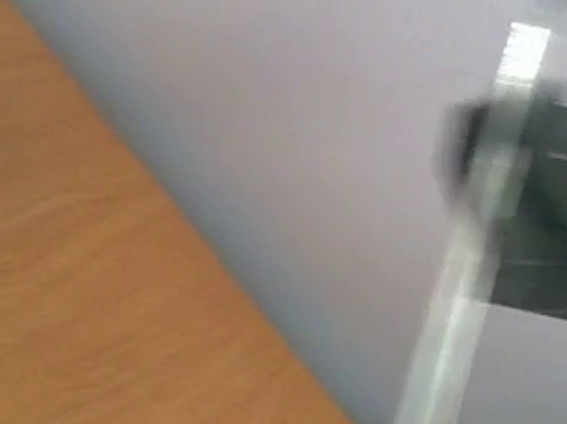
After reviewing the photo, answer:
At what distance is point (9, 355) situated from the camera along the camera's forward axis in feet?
1.643

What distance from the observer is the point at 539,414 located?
0.740m

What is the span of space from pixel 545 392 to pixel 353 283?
20.2 cm

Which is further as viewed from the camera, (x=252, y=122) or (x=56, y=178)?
(x=252, y=122)

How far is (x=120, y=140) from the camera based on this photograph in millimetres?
767

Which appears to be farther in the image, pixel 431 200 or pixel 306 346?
pixel 306 346

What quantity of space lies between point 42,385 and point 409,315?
1.203 feet

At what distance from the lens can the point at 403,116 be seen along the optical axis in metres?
0.721

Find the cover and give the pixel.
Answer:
(454, 330)

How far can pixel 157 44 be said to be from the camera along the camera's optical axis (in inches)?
30.90

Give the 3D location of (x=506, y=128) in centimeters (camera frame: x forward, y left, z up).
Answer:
(22.3, -6.2, 2.3)

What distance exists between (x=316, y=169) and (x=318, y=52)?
10.9 cm

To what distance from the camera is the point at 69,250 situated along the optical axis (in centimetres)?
60.6

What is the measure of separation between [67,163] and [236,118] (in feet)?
0.571

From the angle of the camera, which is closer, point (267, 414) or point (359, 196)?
point (267, 414)

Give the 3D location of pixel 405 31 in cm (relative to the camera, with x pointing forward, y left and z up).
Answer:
(70.5, -10.8, 15.9)

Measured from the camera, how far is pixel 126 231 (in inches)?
26.61

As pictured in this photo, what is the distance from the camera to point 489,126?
21.3 cm
